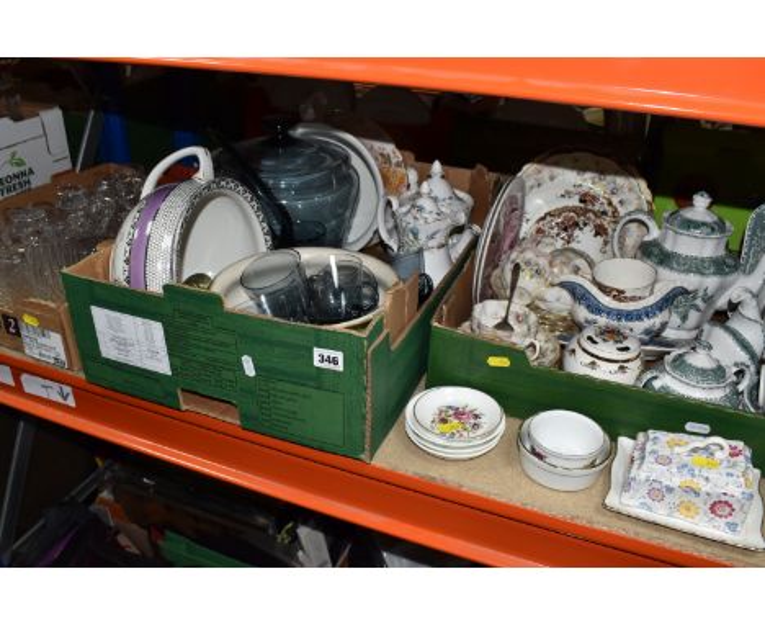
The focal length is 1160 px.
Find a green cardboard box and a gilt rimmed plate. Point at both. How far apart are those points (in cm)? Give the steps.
Green cardboard box: at (259, 352), depth ~ 161.0 cm
Gilt rimmed plate: at (497, 236), depth ~ 185.5 cm
Gap across the image ~ 39.8 cm
Depth gap = 185.5 - 161.0 = 24.5 cm
Straight-line distance = sqrt(gap across the image**2 + depth gap**2) = sqrt(39.8**2 + 24.5**2) = 46.7 cm
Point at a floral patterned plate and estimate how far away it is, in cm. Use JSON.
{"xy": [582, 185], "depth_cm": 197.8}
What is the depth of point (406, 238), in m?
1.892
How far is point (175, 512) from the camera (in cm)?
253.7
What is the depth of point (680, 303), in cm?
175.3
